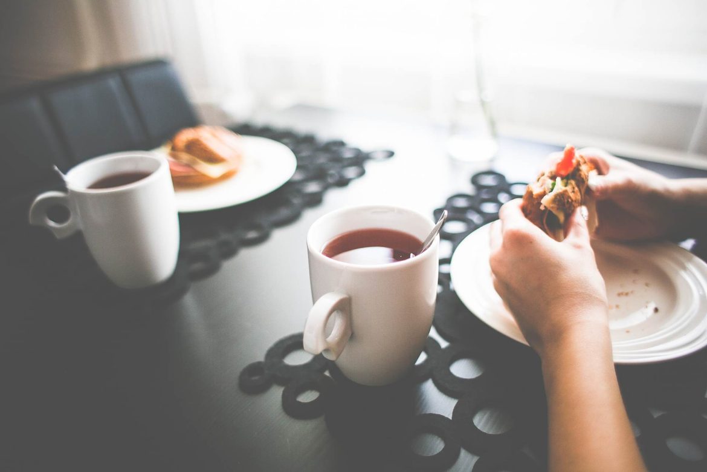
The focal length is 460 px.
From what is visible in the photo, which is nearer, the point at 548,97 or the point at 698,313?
the point at 698,313

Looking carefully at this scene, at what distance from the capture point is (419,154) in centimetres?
95

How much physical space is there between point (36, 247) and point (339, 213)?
515 mm

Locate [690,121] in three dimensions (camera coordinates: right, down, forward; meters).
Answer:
(0.87, -0.29, 1.20)

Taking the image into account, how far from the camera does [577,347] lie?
1.25 feet

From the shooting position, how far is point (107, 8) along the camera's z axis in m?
2.37

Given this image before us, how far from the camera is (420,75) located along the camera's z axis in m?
1.63

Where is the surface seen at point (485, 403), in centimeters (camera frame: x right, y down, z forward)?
(12, 15, 41)

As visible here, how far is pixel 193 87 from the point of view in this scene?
237 cm

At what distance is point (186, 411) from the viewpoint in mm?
427

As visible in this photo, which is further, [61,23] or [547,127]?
[61,23]

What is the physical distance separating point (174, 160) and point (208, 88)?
1635 millimetres

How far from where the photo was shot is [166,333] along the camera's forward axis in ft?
1.71

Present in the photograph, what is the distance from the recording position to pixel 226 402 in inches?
17.1

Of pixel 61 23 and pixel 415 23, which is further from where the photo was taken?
pixel 61 23

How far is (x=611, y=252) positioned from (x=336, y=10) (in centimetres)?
136

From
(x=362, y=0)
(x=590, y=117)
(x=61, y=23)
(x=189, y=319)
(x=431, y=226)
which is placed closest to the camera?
(x=431, y=226)

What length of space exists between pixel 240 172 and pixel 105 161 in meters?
0.28

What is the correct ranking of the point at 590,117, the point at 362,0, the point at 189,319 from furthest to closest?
the point at 362,0
the point at 590,117
the point at 189,319

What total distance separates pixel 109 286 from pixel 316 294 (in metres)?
0.34

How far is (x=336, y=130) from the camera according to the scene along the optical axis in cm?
109

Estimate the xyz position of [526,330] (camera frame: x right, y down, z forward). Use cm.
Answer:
(16, 9, 44)

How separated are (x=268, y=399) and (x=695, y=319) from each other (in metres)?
0.41
